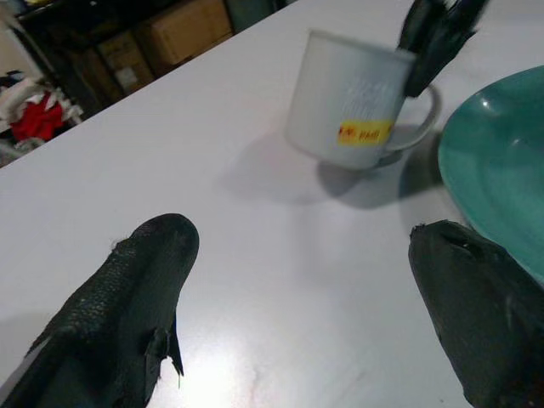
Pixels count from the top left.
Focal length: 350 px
How far from point (133, 271) is point (528, 130) (metres)? Digits only.
Answer:
0.31
What's the distance from my viewpoint to point (528, 130) (metres)? Digits only.
Answer:
0.27
point (296, 384) vs point (311, 104), which is further away
Answer:
point (311, 104)
Compute the depth of point (133, 271) in camera coordinates. Report lengths in metres. Digits only.
Answer:
0.07
What's the camera's distance to point (132, 254) (metres)? Digits only.
Answer:
0.07
